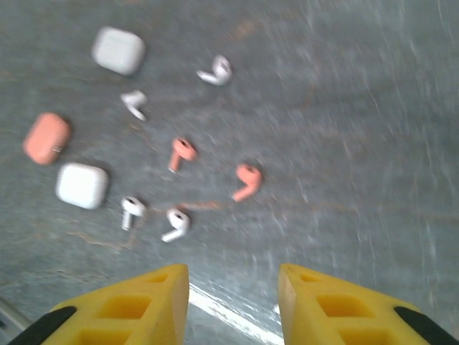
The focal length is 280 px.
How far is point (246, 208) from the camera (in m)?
0.24
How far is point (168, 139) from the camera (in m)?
0.28
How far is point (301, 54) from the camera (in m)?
0.24
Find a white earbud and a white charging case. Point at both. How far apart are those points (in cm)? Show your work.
White earbud: pixel (222, 75), depth ≈ 25.6 cm
White charging case: pixel (82, 185), depth ≈ 29.2 cm
Gap across the image ≈ 18.0 cm
Depth gap = 29.2 - 25.6 = 3.6 cm
Distance = sqrt(gap across the image^2 + depth gap^2) = sqrt(18.0^2 + 3.6^2) = 18.4 cm
